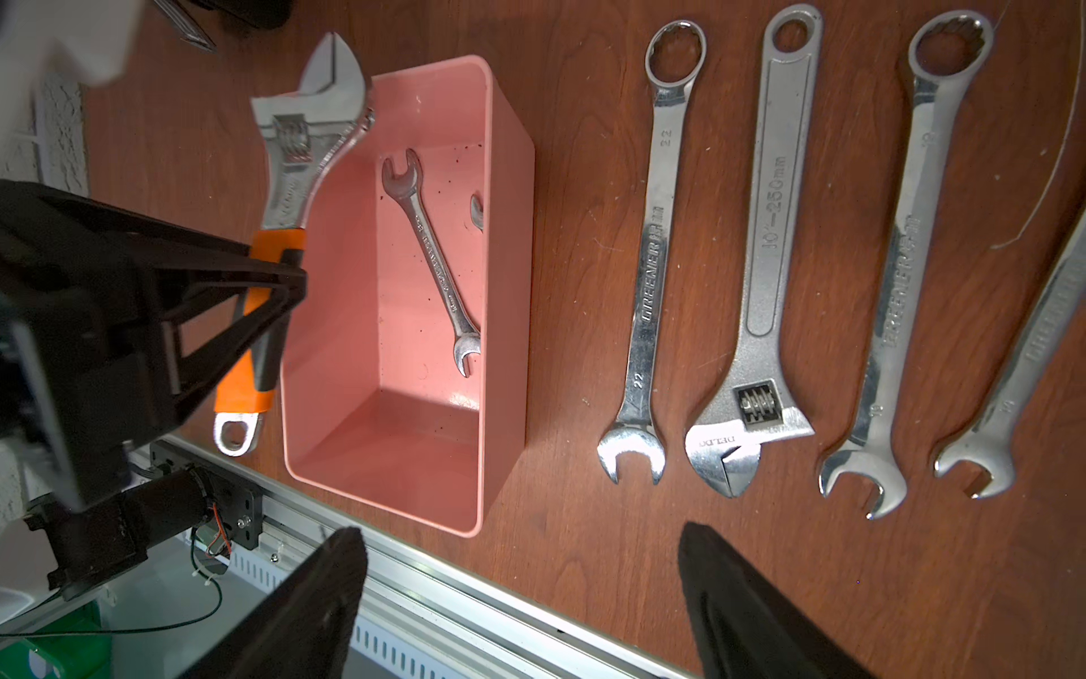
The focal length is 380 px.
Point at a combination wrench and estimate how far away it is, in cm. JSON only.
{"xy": [401, 185], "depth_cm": 29.2}
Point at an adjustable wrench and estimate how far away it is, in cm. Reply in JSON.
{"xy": [314, 121], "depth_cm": 18.9}
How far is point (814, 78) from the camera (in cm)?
19.2
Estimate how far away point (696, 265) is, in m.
0.227
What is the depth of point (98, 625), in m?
0.572
